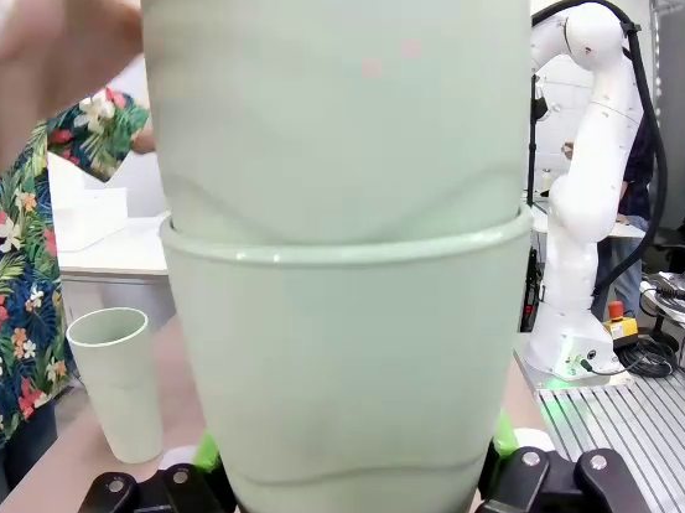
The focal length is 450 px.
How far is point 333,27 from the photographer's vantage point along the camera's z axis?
0.177 feet

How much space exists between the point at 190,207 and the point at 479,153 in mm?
46

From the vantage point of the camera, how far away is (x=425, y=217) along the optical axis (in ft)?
0.21

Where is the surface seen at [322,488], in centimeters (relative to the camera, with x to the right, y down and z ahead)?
(-0.4, 4.6, 8.1)

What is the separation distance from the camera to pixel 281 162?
61mm

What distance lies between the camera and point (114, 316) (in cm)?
44.3

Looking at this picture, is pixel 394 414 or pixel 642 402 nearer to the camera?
pixel 394 414

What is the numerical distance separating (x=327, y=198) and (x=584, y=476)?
0.08 m

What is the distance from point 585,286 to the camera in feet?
2.60

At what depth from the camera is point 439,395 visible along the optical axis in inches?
2.97

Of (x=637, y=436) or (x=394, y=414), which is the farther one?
(x=637, y=436)

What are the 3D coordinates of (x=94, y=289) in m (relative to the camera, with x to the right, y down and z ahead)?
(-1.175, 0.153, 1.909)

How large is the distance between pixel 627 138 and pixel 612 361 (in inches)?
18.48

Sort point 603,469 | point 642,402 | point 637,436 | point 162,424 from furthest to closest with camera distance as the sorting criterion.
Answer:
point 642,402, point 637,436, point 162,424, point 603,469

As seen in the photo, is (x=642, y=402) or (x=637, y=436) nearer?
(x=637, y=436)

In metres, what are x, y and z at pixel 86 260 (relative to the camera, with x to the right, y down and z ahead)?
(-0.748, 0.010, 1.167)

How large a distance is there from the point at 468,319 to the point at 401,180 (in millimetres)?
26

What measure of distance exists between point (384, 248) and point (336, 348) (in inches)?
0.70

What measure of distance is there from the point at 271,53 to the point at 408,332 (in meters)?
0.05

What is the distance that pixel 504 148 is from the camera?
0.218 feet

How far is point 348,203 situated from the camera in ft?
0.21

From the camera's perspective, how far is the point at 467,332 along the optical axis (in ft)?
0.24

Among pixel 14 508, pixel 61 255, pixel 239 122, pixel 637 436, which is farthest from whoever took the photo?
pixel 61 255
